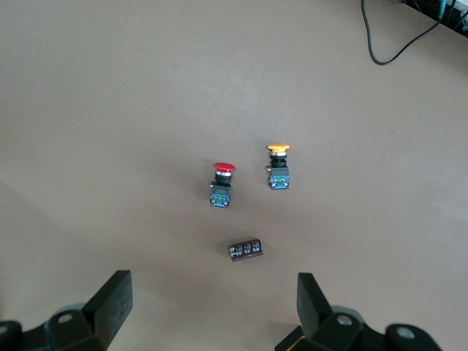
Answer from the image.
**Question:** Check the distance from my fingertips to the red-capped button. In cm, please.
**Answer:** 35.5 cm

